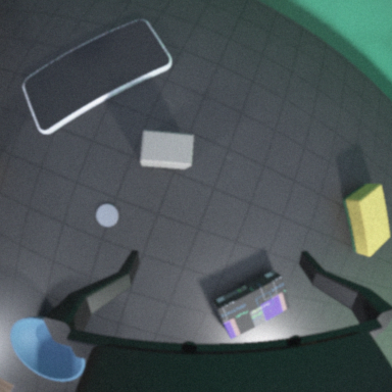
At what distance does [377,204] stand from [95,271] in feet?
1.174

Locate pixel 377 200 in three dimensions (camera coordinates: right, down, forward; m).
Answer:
(0.242, 0.006, 0.253)

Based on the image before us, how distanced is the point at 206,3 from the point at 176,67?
0.371 ft

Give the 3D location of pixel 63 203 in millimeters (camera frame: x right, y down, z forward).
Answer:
(-134, 8, 215)

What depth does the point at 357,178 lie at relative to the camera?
28.4 centimetres

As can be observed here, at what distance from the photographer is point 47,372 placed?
189mm

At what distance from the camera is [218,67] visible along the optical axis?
240mm

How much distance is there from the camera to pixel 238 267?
25.3cm

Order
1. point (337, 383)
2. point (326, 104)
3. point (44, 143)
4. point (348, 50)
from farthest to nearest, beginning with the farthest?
point (348, 50) > point (326, 104) > point (44, 143) > point (337, 383)

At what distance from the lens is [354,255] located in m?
0.289

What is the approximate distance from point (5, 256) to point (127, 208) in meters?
0.161

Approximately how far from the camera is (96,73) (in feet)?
0.681

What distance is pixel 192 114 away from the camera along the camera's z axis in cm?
23.7

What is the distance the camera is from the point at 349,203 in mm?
266

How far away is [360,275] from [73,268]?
15.62 inches

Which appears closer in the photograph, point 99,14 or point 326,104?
point 99,14
